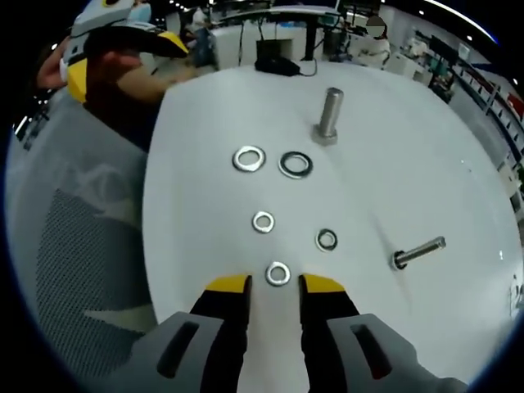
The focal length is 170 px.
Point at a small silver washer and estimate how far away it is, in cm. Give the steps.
Position in the image: (277, 274)
Edge pixels: (264, 273), (290, 273)
Apparent size = 290 − 264 = 26 px
True size ≈ 2.0 cm
Distance = focal length × true size ÷ apparent size = 170 × 2.0 ÷ 26 = 13.1 cm
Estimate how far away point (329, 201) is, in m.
0.16
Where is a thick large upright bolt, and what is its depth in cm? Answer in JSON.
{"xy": [328, 115], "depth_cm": 16.1}
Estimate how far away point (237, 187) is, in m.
0.17
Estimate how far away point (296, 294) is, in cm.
11.7
